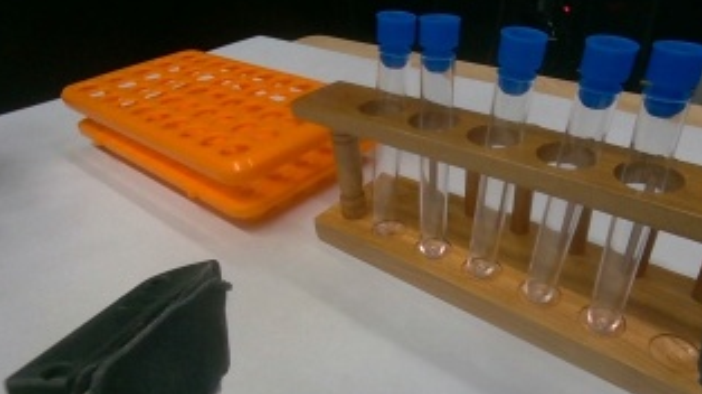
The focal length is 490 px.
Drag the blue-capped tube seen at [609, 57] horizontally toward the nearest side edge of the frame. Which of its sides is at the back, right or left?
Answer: Left.
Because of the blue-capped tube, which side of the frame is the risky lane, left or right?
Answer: Right.
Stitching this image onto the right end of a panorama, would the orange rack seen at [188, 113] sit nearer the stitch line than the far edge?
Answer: Yes.
